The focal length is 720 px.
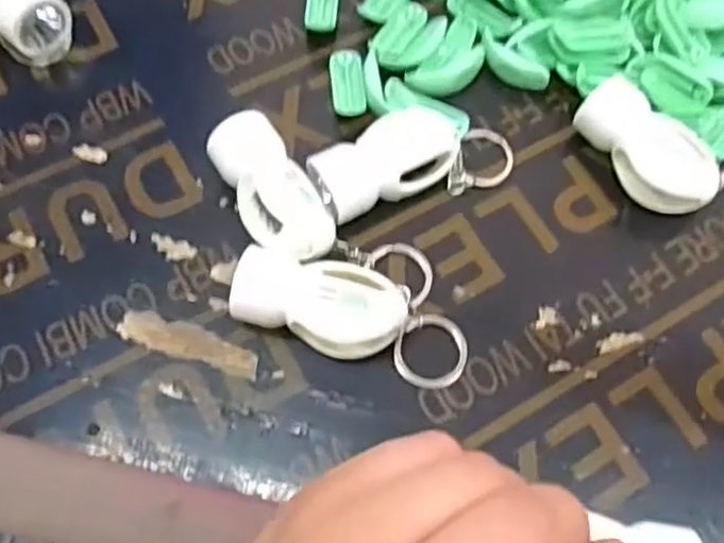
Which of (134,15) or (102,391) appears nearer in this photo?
(102,391)

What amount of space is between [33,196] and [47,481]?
0.125m

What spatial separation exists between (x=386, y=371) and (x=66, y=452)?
0.416 feet

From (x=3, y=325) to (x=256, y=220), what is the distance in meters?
0.111

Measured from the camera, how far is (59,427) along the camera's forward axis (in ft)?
0.930

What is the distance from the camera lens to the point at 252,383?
29.0cm

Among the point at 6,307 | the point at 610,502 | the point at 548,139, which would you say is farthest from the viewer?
the point at 548,139

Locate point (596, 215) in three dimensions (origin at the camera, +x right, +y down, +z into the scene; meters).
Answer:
(0.106, -0.025, 0.320)

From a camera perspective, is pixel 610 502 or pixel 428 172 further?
pixel 428 172

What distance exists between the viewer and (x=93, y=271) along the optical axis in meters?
0.310

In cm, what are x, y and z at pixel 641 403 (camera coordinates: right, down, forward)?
(11.3, 5.3, 28.4)

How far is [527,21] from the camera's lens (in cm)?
34.2

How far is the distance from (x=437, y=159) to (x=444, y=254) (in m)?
0.041

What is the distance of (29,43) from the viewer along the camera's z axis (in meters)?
0.344

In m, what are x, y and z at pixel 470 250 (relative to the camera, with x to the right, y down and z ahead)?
(0.048, -0.009, 0.311)

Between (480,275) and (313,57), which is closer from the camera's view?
(480,275)

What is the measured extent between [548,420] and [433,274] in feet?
0.250

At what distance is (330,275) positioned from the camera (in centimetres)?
27.9

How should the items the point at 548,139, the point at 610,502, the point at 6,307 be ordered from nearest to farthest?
the point at 610,502
the point at 6,307
the point at 548,139

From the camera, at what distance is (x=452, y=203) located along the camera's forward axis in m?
0.321

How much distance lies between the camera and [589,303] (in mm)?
300

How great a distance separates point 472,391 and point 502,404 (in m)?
0.013

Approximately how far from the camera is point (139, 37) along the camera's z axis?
0.361 m
